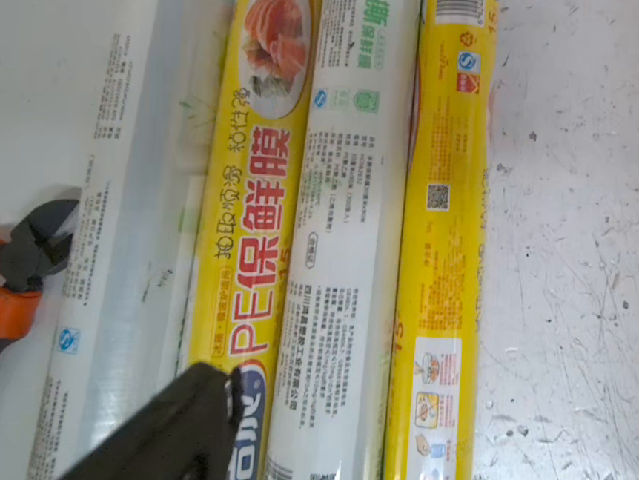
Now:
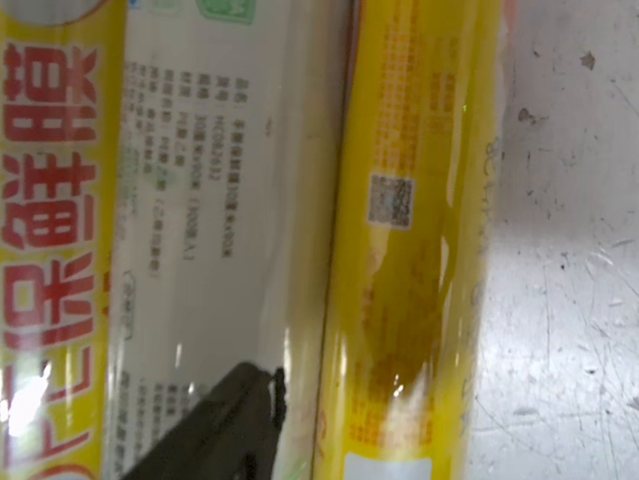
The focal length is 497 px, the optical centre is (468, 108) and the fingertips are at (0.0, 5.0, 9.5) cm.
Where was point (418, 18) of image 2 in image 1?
[449, 109]
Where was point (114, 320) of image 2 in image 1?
[296, 265]
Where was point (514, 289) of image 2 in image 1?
[500, 270]
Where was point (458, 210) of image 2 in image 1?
[471, 202]
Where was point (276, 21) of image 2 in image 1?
[387, 111]
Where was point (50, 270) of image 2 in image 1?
[262, 242]
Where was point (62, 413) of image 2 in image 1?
[259, 327]
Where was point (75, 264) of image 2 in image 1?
[272, 241]
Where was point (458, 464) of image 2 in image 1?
[474, 352]
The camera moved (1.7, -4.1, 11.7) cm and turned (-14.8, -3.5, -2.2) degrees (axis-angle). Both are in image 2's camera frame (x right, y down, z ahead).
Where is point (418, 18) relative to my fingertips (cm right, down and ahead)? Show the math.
Match in image 1: (449, 109)
Lens distortion: small
With the camera's turn undone = (449, 109) rotated by (14.8, 3.5, 2.2) degrees = (482, -22)
Parallax in x = 482 − 418 = 64 px
Pixels from centre = 482 − 468 = 14 px
Depth = (focal length × move right − pixels from centre × move ahead) ÷ parallax = (497 × 1.7 − 14 × 11.7) ÷ 64 = (844.9 − 163.8) ÷ 64 = 681.1 ÷ 64 = 10.6 cm
Right of the camera = (x − centre x) × depth ÷ focal length = (418 − 468) × 10.6 ÷ 497 = -1.1 cm
Down from the camera = (y − centre y) × depth ÷ focal length = (18 − 108) × 10.6 ÷ 497 = -1.9 cm
From the fingertips = (right, down, depth) − fingertips = (-1.1, -1.9, 10.6) − (0.0, 5.0, 9.5) = (-1.1, -6.9, 1.1) cm
Between the fingers? no
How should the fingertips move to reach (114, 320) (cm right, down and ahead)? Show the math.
Match in image 1: (296, 265)
Lens distortion: small
With the camera's turn undone = (296, 265) rotated by (14.8, 3.5, 2.2) degrees = (333, 124)
Parallax in x = 333 − 114 = 219 px
Pixels from centre = 333 − 468 = -135 px
Depth = (focal length × move right − pixels from centre × move ahead) ÷ parallax = (497 × 1.7 − (-135) × 11.7) ÷ 219 = (844.9 − (-1579.5)) ÷ 219 = 2424.4 ÷ 219 = 11.1 cm
Right of the camera ≈ -7.9 cm
Down from the camera ≈ 4.4 cm
From the fingertips = (right, down, depth) − fingertips = (-7.9, 4.4, 11.1) − (0.0, 5.0, 9.5) = (-7.9, -0.6, 1.6) cm
Between the fingers? no
